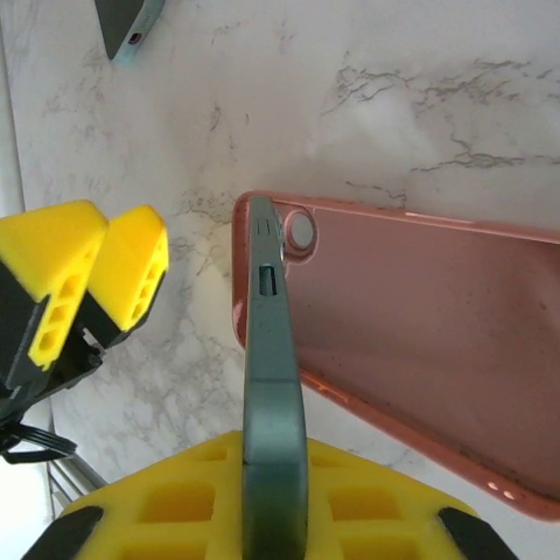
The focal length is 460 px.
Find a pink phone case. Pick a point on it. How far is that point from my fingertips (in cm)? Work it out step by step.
Where the fingertips would meet: at (273, 461), depth ≈ 9.3 cm
Pink phone case: at (482, 341), depth ≈ 13.1 cm
Forward = object depth − fingertip depth = 13.1 − 9.3 = 3.8 cm
Right of the fingertips ≈ 6.0 cm
Down from the fingertips ≈ -2.0 cm
Straight-line distance = √(forward² + right² + down²) = √(3.8² + 6.0² + (-2.0)²) = 7.4 cm
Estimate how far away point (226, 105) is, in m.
0.219
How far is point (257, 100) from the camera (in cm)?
20.1
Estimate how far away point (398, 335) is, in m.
0.153
